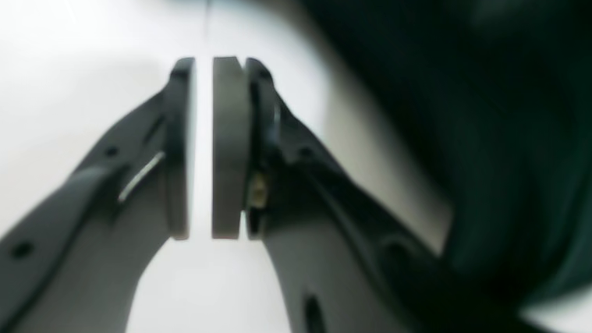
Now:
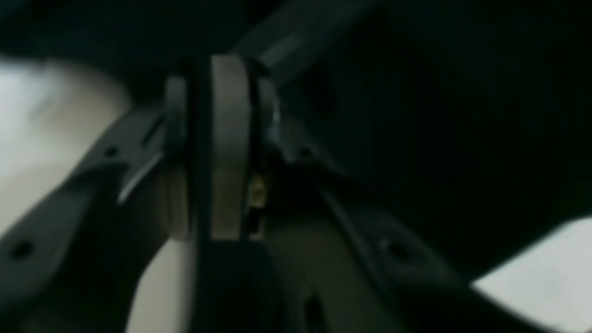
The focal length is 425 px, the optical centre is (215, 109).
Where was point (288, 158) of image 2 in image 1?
on the gripper
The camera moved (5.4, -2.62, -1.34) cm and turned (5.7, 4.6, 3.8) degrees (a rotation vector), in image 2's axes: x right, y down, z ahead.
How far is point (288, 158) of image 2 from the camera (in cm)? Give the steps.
In image 1: it moves with the camera, so can't triangulate
Depth ≈ 8.1 cm
